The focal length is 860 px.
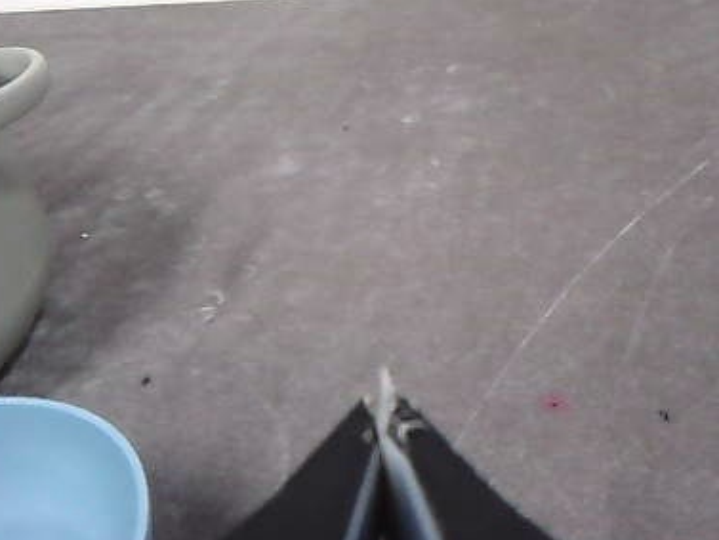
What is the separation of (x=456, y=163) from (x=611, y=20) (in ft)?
0.781

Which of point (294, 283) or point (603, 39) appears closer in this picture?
point (294, 283)

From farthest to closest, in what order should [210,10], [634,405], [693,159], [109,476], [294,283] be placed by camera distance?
[210,10] → [693,159] → [294,283] → [634,405] → [109,476]

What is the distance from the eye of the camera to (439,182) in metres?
0.454

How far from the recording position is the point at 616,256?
14.76 inches

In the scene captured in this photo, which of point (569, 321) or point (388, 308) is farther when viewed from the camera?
point (388, 308)

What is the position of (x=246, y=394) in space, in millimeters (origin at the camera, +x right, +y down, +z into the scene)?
(-43, 48, 333)

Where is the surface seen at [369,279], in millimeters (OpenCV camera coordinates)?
(4, 4, 387)

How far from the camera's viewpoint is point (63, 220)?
470mm

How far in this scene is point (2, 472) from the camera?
26.1 centimetres

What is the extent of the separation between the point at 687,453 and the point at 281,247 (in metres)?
0.214

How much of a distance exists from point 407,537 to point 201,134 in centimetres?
47.0

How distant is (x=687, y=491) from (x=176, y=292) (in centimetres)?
23.6

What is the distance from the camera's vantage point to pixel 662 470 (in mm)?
274

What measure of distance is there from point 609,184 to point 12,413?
297mm

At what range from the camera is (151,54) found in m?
0.686

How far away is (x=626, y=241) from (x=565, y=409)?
11.3 centimetres

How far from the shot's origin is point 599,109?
0.500m

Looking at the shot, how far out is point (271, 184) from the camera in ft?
1.565

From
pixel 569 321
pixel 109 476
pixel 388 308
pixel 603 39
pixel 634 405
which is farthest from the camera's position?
pixel 603 39

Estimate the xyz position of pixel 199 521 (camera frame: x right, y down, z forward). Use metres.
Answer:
(-0.052, 0.082, 0.284)

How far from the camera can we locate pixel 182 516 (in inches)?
11.33

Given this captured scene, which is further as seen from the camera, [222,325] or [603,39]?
[603,39]
